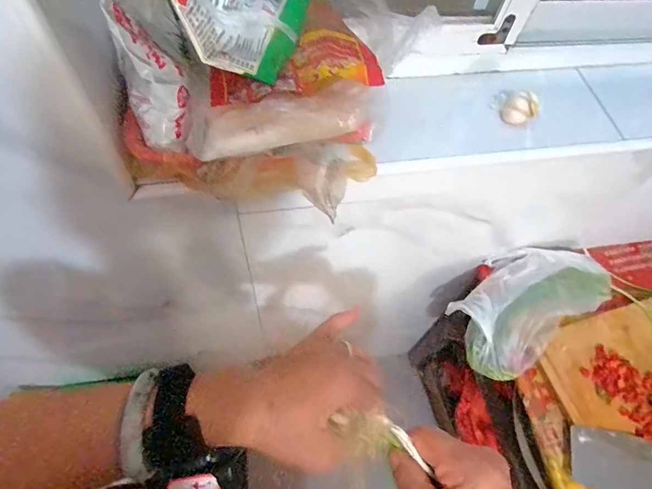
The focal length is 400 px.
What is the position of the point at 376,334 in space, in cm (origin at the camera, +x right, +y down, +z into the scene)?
(13.5, 23.9, 106.2)

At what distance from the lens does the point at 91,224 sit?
0.759 m

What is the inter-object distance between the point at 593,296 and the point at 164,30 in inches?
31.01

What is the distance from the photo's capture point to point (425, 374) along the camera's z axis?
45.63 inches

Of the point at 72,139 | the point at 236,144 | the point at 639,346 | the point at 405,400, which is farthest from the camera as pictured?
the point at 405,400

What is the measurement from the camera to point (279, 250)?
59.2cm

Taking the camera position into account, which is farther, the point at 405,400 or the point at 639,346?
the point at 405,400

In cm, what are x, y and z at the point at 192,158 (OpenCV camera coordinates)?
(-12.7, -8.2, 37.9)

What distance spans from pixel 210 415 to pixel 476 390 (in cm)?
80.8

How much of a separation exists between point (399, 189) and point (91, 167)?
0.534 m

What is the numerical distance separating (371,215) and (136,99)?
311 mm

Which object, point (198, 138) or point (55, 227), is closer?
point (198, 138)

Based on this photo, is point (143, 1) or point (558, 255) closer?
point (143, 1)

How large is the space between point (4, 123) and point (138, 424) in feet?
1.621

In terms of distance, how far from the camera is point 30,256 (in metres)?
0.737

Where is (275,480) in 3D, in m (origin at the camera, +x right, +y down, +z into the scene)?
(-0.143, 0.674, 1.140)

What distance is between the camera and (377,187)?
49.6cm

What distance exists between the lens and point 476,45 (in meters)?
0.517

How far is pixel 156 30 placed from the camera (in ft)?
1.262

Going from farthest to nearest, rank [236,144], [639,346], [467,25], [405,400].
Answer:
[405,400], [639,346], [467,25], [236,144]

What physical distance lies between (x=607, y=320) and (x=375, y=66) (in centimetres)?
64.7

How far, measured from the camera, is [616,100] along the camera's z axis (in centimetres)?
62.2

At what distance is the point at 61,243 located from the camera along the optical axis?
0.750 meters
